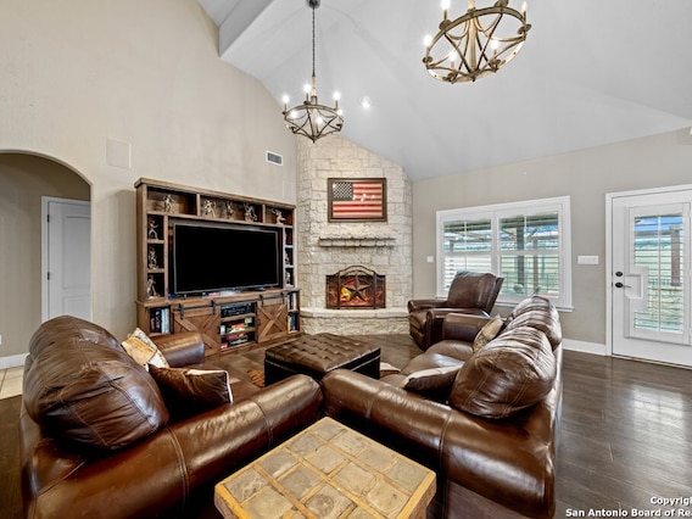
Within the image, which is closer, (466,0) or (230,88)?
(466,0)

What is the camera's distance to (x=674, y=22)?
9.13 feet

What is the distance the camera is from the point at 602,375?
129 inches

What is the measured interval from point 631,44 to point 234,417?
14.7 ft

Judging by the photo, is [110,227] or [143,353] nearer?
[143,353]

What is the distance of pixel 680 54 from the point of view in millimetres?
2963

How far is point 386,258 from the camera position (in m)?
5.37

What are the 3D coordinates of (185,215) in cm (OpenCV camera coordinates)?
(-197, -55, 380)

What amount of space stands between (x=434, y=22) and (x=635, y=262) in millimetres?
3627

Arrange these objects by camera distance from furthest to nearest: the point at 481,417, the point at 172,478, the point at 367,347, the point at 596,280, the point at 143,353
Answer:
the point at 596,280
the point at 367,347
the point at 143,353
the point at 481,417
the point at 172,478

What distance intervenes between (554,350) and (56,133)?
4.66 m

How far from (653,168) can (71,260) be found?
23.7 ft

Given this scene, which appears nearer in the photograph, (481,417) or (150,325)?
(481,417)

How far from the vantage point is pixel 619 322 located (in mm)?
3880

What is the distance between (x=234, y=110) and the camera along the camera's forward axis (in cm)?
457

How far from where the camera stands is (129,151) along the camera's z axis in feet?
11.7

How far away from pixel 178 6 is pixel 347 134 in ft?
9.10

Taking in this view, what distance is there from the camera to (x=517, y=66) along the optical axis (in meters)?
3.47

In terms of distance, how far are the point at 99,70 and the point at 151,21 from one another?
981mm

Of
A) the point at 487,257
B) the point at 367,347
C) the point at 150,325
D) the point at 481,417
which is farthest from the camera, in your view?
the point at 487,257

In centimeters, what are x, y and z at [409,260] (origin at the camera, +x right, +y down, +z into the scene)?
(112, 1, 555)

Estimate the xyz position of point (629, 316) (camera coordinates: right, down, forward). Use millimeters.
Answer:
(3401, 681, 3820)

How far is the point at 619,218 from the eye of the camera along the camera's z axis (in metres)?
3.87
